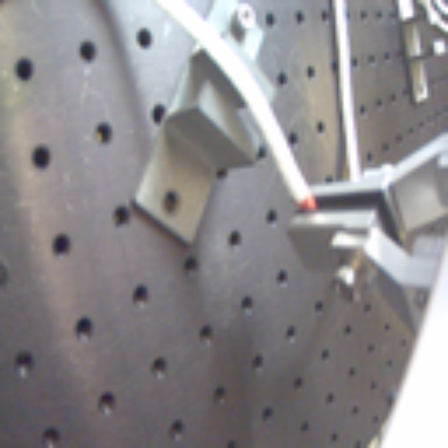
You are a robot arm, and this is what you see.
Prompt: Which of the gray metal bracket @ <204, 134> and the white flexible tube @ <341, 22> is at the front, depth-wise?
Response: gray metal bracket

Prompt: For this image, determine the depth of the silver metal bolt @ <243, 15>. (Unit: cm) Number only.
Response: 16.1

